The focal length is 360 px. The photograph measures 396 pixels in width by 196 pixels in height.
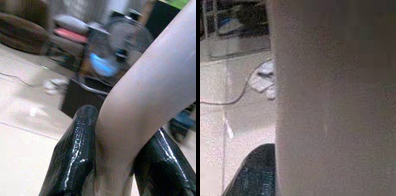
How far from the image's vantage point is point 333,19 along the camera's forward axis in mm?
57

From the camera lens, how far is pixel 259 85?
150.0 cm

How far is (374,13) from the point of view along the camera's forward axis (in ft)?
0.184

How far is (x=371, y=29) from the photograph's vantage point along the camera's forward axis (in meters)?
0.057
